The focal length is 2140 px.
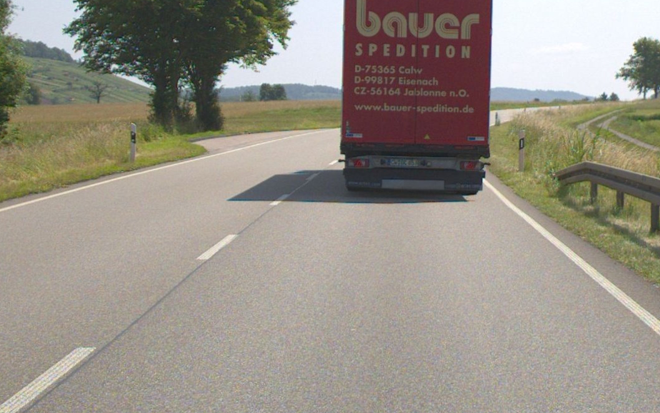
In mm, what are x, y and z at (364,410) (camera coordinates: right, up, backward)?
(177, -1031, -10967)

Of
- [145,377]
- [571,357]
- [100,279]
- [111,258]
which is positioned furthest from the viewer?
[111,258]

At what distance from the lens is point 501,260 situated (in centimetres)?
2178

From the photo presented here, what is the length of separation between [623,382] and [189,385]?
96.9 inches

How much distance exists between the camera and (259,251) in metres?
22.6

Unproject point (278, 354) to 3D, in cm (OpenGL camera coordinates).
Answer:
(-32, -91, -1339)

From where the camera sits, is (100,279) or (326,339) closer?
(326,339)

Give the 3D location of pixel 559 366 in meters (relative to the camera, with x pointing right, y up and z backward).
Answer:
(1.38, -0.95, -12.87)

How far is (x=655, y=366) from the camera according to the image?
1288 centimetres

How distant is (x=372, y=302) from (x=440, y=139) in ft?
62.2

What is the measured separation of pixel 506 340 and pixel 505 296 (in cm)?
354

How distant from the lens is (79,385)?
38.6 feet

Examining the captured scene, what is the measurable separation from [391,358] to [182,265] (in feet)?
25.1

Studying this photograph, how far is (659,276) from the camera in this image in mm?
19947

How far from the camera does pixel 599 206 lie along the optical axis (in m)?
32.3

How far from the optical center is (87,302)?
16801 millimetres

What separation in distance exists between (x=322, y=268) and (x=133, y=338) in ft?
19.6

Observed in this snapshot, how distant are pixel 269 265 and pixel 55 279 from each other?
2.45 meters

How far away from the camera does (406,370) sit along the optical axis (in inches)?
489

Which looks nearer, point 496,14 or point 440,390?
point 440,390

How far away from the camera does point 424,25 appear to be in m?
35.7

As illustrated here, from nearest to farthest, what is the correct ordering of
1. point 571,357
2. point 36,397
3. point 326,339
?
point 36,397
point 571,357
point 326,339

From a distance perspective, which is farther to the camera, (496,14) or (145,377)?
(496,14)
